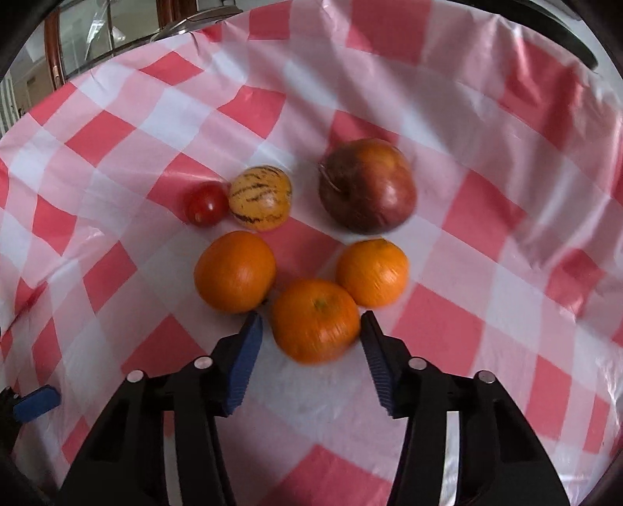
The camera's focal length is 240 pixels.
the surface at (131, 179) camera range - 14.9 cm
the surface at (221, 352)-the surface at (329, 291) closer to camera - The surface at (221, 352)
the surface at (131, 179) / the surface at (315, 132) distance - 16.4 cm
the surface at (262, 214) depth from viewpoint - 14.6 cm
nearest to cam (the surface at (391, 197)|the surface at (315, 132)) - The surface at (391, 197)
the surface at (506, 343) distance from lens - 11.1 cm
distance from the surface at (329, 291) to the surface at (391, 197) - 6.6 cm
